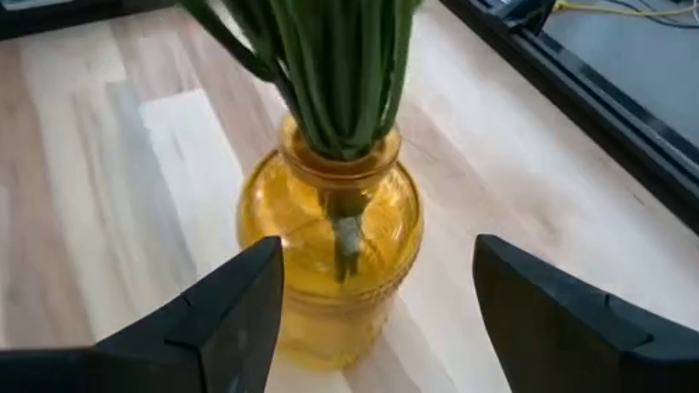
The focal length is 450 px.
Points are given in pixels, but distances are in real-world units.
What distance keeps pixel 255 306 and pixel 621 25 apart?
2505mm

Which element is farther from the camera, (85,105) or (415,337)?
(85,105)

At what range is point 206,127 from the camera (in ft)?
0.959

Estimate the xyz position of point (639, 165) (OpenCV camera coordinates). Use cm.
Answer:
(19.6, -2.1, 30.8)

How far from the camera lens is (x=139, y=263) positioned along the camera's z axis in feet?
0.765

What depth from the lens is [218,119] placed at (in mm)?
297

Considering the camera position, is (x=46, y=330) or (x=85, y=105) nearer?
(x=46, y=330)

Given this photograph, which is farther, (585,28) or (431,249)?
(585,28)

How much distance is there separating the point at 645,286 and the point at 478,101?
159mm

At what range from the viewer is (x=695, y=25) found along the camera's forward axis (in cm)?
213.1

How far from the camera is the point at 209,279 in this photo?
0.079 m

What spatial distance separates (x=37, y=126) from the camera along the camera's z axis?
27.9 centimetres

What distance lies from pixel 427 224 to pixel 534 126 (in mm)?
124

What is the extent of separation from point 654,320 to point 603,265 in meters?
0.219

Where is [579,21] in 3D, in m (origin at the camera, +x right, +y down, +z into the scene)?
(1.064, -0.810, 2.073)

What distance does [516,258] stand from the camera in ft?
0.298

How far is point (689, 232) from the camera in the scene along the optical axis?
0.279 m

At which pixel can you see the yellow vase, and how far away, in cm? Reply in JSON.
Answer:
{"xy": [332, 241], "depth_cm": 14.1}
